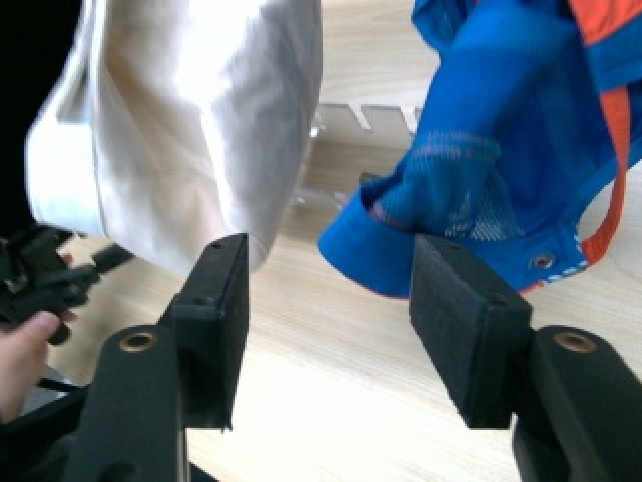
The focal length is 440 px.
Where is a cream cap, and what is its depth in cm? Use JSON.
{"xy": [191, 121], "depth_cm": 20.4}
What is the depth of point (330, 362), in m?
0.34
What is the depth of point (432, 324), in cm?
9.3
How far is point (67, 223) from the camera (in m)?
0.21
